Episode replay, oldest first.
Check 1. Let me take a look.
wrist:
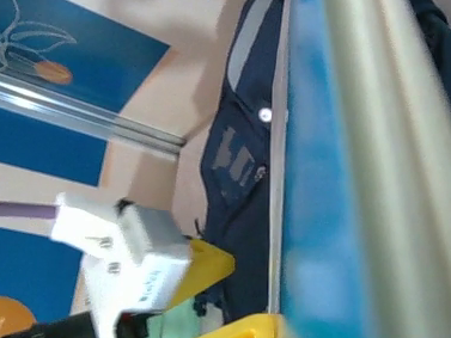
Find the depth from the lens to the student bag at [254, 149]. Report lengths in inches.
20.7
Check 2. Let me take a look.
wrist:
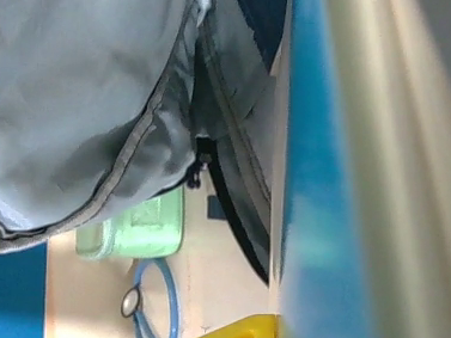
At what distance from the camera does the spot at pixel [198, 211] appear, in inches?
20.9
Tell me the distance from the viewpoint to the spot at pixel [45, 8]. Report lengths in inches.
8.2
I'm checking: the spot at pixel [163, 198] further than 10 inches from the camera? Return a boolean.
true
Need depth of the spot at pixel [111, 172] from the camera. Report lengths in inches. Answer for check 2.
10.6
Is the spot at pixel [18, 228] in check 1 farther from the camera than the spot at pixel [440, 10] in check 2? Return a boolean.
true
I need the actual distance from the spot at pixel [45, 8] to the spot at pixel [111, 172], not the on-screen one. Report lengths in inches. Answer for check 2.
3.7
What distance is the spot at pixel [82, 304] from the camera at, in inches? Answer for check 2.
29.3
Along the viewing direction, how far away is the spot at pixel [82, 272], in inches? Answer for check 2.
29.4
